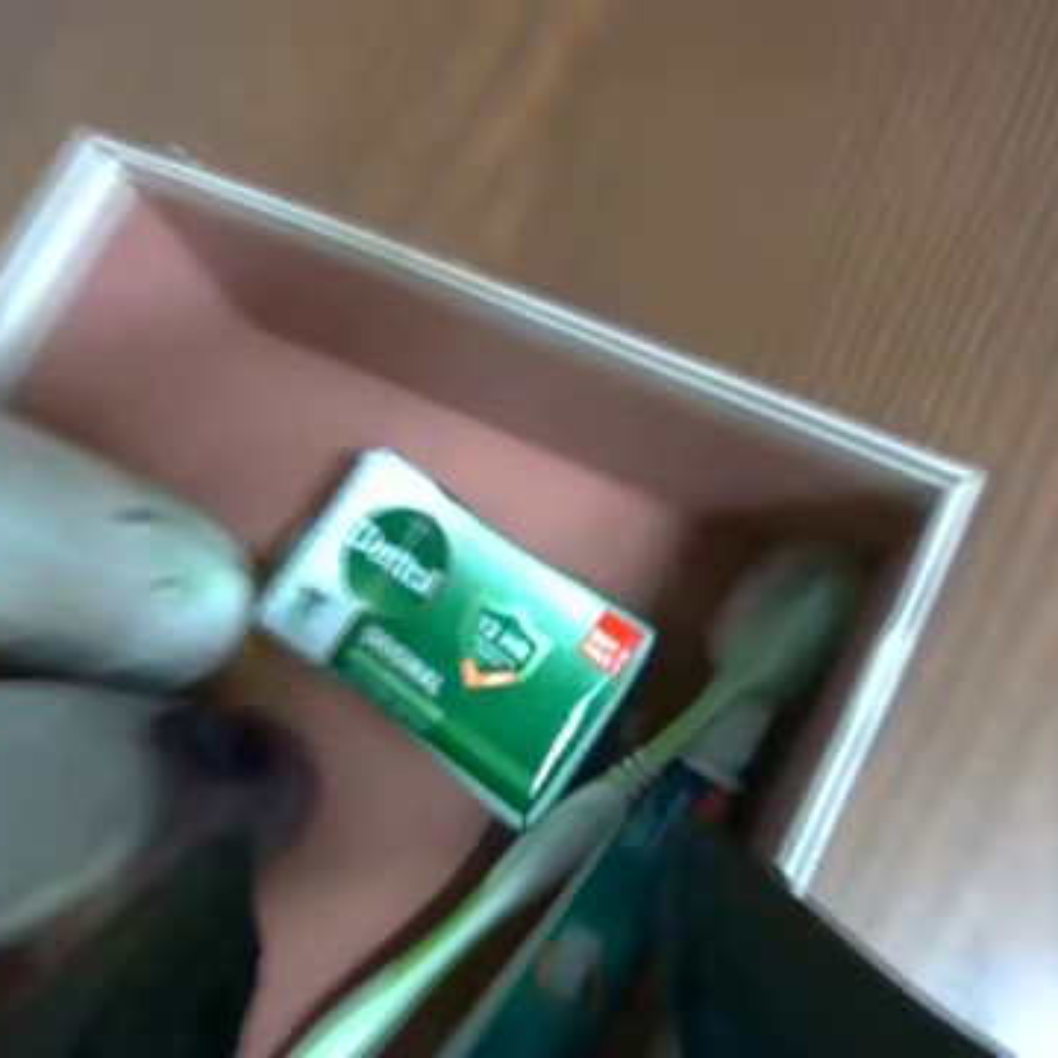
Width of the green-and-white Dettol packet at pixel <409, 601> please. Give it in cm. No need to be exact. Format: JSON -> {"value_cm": 5}
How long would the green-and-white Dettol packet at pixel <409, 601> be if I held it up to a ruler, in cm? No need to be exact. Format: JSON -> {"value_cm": 9}
